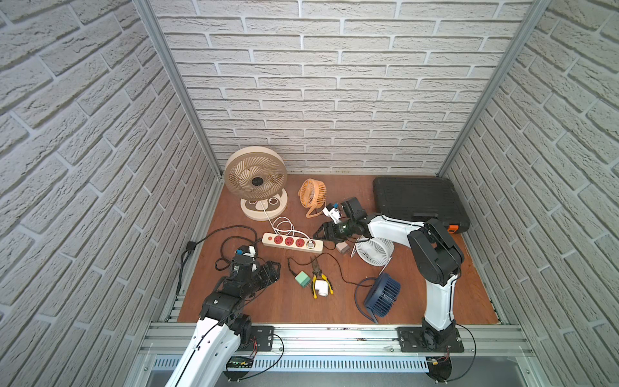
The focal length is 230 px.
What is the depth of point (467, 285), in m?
0.873
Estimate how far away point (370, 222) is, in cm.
71.6
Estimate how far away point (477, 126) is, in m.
0.999
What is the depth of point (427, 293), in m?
0.617
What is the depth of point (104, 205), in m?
0.593
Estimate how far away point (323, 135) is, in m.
1.089
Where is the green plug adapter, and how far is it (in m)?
(302, 278), 0.859 m
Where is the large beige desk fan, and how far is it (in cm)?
(257, 175), 87.3 cm
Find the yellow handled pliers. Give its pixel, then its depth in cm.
(317, 273), 88.6 cm
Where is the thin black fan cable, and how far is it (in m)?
(295, 274), 0.878 m
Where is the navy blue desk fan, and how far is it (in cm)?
(382, 295), 71.9 cm
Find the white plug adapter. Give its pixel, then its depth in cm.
(322, 285), 84.2 cm
